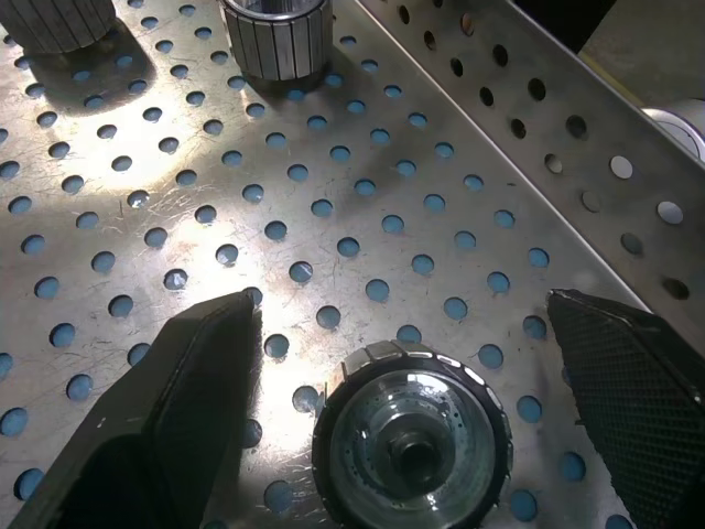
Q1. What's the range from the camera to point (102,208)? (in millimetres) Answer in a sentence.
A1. The estimated depth of point (102,208) from the camera is 123 mm.

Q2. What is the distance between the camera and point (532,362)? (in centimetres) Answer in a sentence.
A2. The range from the camera to point (532,362) is 10.8 cm.

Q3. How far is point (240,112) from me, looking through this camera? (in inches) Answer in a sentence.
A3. Point (240,112) sits 5.6 in from the camera.

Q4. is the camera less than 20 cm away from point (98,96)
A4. yes

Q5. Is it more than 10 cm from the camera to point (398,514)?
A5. no

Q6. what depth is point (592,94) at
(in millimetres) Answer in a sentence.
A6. The camera is separated from point (592,94) by 107 mm.

